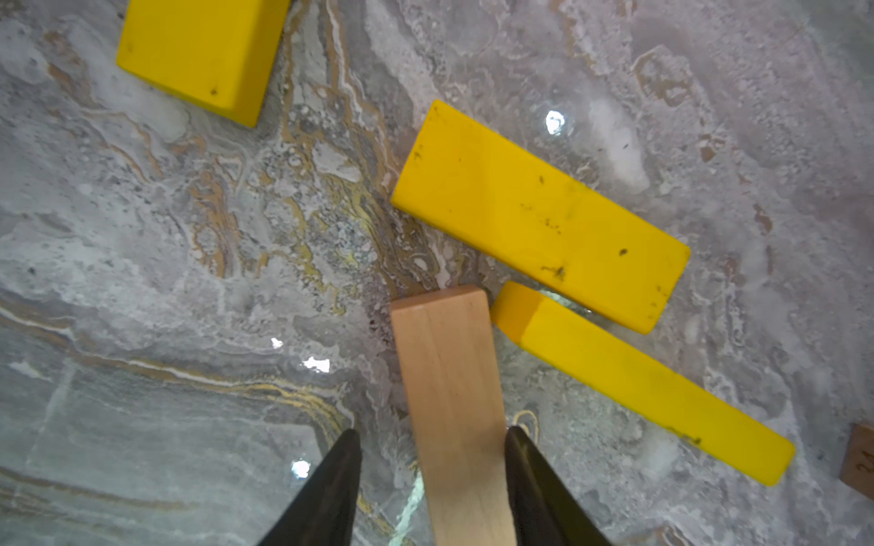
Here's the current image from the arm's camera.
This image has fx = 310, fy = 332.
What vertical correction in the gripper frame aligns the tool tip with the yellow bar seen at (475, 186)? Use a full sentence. The up/down offset of the yellow bar seen at (475, 186) from the tool axis, in gripper coordinates, is 68 mm up.
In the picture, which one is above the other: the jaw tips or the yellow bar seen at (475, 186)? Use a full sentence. The yellow bar seen at (475, 186) appears above the jaw tips in the picture.
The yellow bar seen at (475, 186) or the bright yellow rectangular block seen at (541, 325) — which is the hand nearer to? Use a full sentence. The fingertips lie closer to one of the yellow bar seen at (475, 186) and the bright yellow rectangular block seen at (541, 325): the bright yellow rectangular block.
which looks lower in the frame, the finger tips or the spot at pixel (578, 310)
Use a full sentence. In the frame, the finger tips appear lower than the spot at pixel (578, 310).
